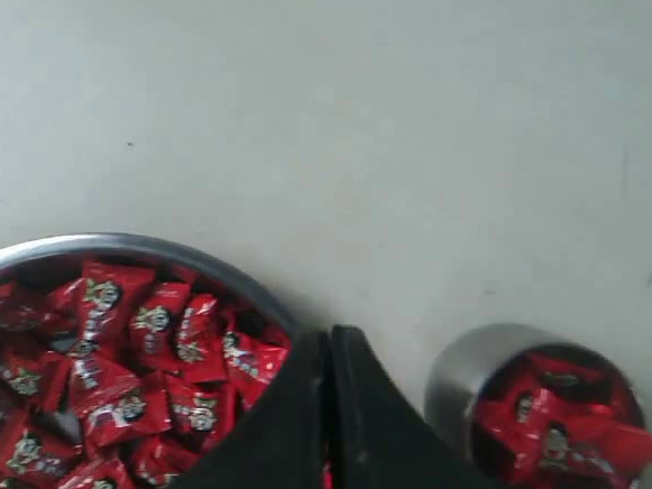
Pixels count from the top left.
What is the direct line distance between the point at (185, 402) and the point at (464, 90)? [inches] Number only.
8.1

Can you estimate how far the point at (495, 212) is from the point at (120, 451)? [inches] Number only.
8.3

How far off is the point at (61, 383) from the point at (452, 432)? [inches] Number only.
6.7

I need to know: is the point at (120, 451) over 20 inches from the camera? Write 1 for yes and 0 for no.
0

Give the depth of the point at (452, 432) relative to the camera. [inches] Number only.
8.3

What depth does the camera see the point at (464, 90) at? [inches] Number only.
11.2

